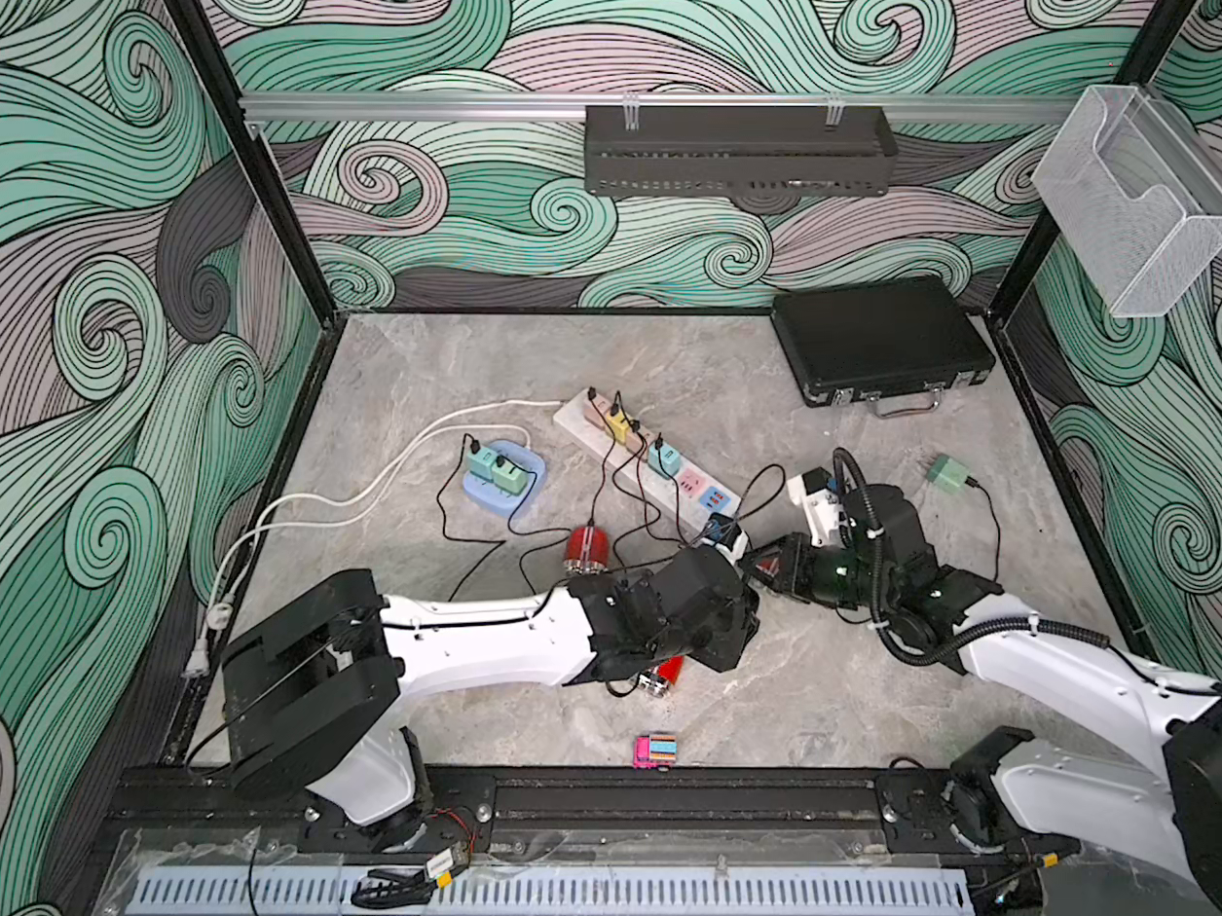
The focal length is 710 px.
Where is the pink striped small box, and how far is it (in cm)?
(649, 751), 76.5 cm
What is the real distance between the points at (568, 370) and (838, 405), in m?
0.43
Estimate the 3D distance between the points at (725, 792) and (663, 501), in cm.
34.8
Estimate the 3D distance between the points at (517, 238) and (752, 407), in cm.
47.4
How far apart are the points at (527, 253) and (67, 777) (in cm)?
86.4
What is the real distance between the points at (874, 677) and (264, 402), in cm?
94.4
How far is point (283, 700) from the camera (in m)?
0.45
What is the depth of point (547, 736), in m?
0.81
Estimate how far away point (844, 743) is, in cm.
80.0
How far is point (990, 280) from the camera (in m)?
1.24
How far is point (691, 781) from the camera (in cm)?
78.2
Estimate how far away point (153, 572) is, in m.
0.84
